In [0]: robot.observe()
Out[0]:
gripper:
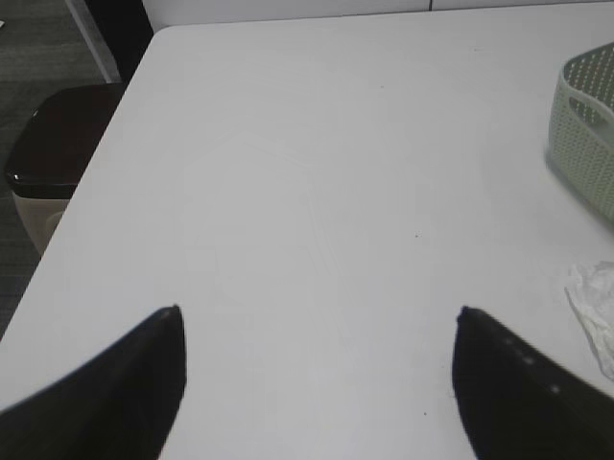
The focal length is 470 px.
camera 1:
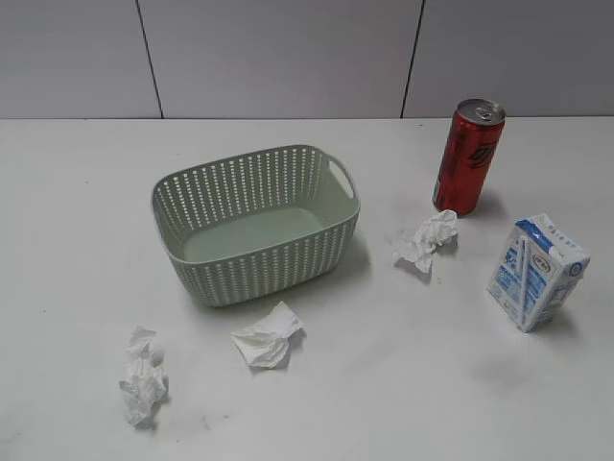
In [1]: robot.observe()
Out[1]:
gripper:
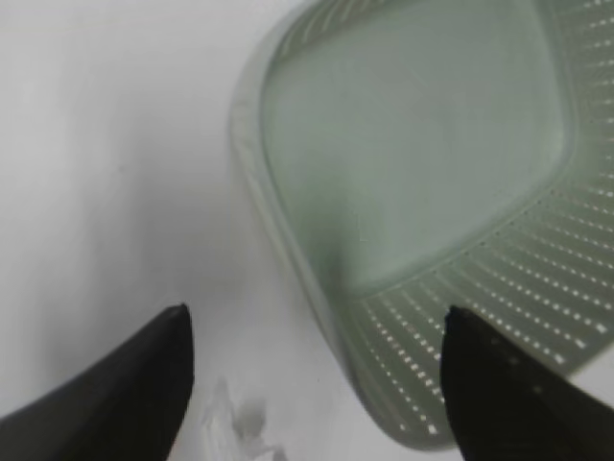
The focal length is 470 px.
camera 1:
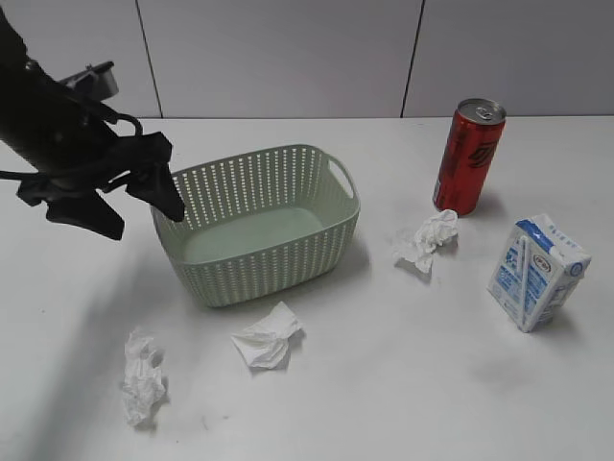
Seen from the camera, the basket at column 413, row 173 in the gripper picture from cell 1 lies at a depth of 24.3 cm.
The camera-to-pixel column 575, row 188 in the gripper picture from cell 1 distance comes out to 27.4 cm.
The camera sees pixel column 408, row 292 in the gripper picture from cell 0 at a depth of 37.0 cm.
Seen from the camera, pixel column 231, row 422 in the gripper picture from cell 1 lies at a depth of 22.1 cm.
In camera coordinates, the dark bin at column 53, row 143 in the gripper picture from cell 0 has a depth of 78.7 cm.
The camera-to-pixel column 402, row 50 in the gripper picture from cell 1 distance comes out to 22.8 cm.
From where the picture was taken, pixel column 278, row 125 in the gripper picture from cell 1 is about 21.3 cm away.
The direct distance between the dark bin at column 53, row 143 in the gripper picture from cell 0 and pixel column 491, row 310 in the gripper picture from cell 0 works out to 73.3 cm.
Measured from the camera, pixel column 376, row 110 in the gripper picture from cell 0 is 51.3 cm away.
